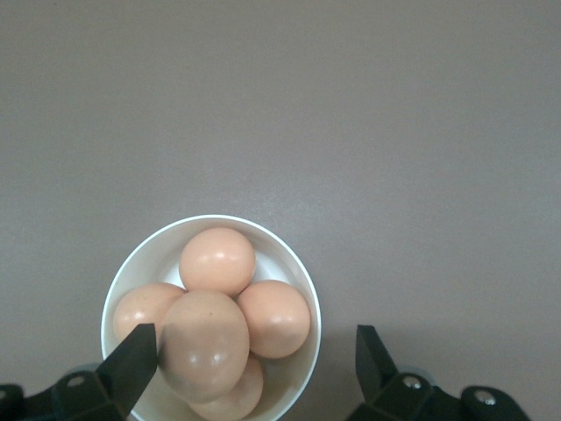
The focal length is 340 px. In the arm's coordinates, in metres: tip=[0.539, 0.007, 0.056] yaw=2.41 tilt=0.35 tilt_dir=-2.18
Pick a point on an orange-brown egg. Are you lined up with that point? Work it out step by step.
Orange-brown egg: pixel (275, 310)
Spot straight below the gripper: (262, 332)
Offset right in the image ≈ 0.008 m
Offset up in the image ≈ 0.011 m
Image right, in the arm's axes = (cos(yaw), sin(yaw)) = (cos(2.41), sin(2.41)) = (-0.744, 0.668)
Image up, in the arm's axes = (-sin(yaw), cos(yaw)) = (-0.668, -0.744)
Move = offset right * image right + offset up * image up = 0.008 * (-0.744, 0.668) + 0.011 * (-0.668, -0.744) = (-0.013, -0.003) m
New position = tip + move = (0.539, 0.007) + (-0.013, -0.003) = (0.526, 0.004) m
Distance to move = sqrt((-0.013)^2 + (-0.003)^2) = 0.013 m
Lined up (within 0.02 m)? 0.013 < 0.02, so yes
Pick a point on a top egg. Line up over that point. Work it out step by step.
Top egg: pixel (216, 260)
Spot straight below the gripper: (262, 332)
Offset right in the image ≈ -0.024 m
Offset up in the image ≈ 0.037 m
Image right, in the arm's axes = (cos(yaw), sin(yaw)) = (cos(2.41), sin(2.41)) = (-0.744, 0.668)
Image up, in the arm's axes = (-sin(yaw), cos(yaw)) = (-0.668, -0.744)
Move = offset right * image right + offset up * image up = -0.024 * (-0.744, 0.668) + 0.037 * (-0.668, -0.744) = (-0.007, -0.044) m
New position = tip + move = (0.539, 0.007) + (-0.007, -0.044) = (0.532, -0.037) m
Distance to move = sqrt((-0.007)^2 + (-0.044)^2) = 0.045 m
Lined up already (within 0.02 m)? 0.045 >= 0.02, so no
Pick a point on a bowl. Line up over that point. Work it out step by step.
Bowl: pixel (152, 262)
Spot straight below the gripper: (262, 332)
Offset right in the image ≈ -0.066 m
Offset up in the image ≈ 0.038 m
Image right, in the arm's axes = (cos(yaw), sin(yaw)) = (cos(2.41), sin(2.41)) = (-0.744, 0.668)
Image up, in the arm's axes = (-sin(yaw), cos(yaw)) = (-0.668, -0.744)
Move = offset right * image right + offset up * image up = -0.066 * (-0.744, 0.668) + 0.038 * (-0.668, -0.744) = (0.024, -0.072) m
New position = tip + move = (0.539, 0.007) + (0.024, -0.072) = (0.563, -0.065) m
Distance to move = sqrt(0.024^2 + (-0.072)^2) = 0.076 m
Lined up already (within 0.02 m)? 0.076 >= 0.02, so no
